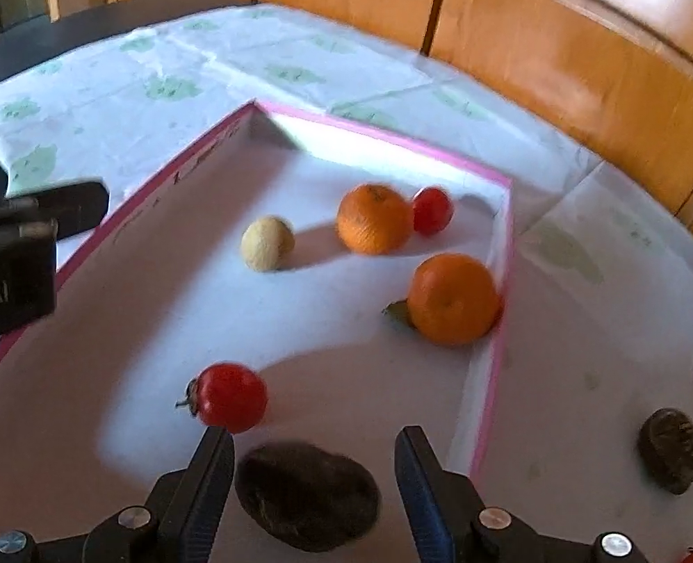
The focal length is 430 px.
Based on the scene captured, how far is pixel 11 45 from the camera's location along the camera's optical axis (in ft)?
1.570

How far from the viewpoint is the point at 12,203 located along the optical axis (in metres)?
0.085

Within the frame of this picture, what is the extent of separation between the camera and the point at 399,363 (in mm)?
189

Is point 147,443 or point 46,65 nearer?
point 147,443

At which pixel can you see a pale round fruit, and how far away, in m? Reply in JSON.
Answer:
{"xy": [265, 244], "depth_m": 0.197}

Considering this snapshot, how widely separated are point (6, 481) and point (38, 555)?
0.108 meters

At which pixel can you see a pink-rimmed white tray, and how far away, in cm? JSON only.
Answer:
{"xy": [489, 393], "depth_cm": 15.3}

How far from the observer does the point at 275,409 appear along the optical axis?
166 millimetres

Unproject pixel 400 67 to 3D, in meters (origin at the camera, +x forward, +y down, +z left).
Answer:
(0.436, -0.242, -0.064)

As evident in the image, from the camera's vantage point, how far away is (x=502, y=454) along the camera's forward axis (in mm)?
171

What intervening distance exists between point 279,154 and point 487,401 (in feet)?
0.689

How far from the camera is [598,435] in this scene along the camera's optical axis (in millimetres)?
185

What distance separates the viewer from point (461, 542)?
0.067m

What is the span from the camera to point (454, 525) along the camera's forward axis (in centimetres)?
7.2

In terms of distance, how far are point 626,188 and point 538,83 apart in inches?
6.23

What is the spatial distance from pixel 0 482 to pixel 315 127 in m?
0.272

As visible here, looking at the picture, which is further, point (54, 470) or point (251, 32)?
point (251, 32)

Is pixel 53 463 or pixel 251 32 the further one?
pixel 251 32

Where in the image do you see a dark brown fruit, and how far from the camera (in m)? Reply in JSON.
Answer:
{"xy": [305, 504], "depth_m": 0.116}

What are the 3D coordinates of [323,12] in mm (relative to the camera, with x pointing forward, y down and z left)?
(581, -427, 27)
